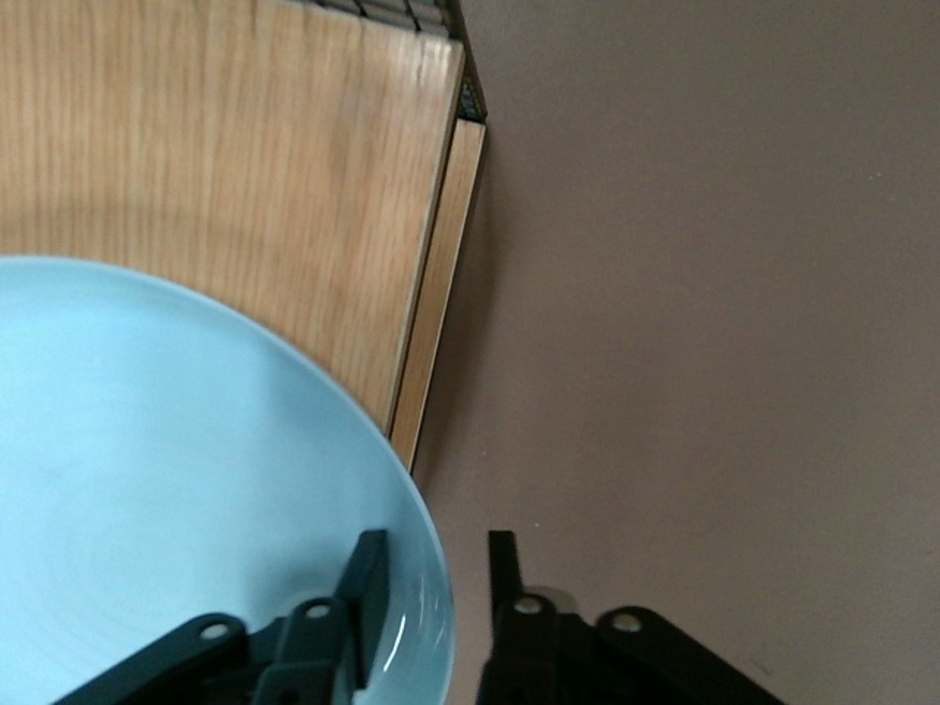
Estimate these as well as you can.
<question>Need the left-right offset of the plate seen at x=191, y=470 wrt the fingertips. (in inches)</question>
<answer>left 2.6 inches</answer>
